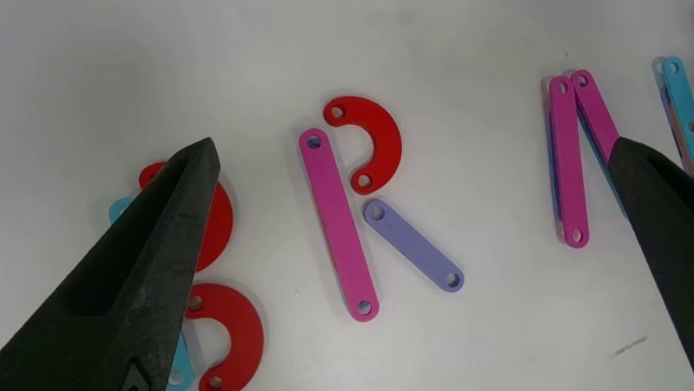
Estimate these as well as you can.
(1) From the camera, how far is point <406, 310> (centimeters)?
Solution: 34.8 cm
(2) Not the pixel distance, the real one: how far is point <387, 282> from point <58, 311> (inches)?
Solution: 11.0 in
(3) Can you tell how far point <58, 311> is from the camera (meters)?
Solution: 0.080 m
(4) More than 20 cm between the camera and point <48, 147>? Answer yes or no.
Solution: Yes
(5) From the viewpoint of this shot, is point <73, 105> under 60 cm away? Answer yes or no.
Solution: Yes
